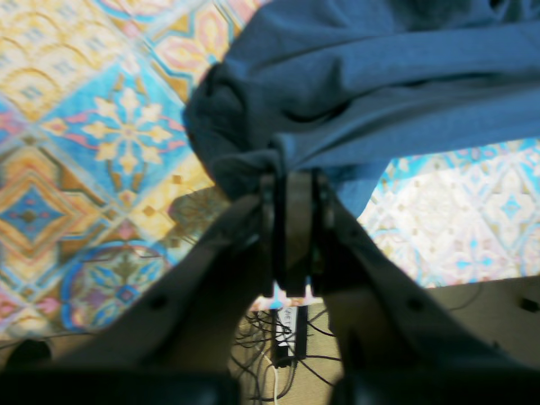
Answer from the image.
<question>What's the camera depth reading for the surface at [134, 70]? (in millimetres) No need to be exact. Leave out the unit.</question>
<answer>249</answer>
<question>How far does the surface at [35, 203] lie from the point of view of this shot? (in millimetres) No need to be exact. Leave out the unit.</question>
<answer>234</answer>
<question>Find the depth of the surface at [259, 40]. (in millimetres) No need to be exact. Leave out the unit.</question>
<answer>246</answer>
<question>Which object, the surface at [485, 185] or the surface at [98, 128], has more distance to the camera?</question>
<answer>surface at [485, 185]</answer>
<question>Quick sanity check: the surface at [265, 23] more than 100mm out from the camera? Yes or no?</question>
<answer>Yes.</answer>
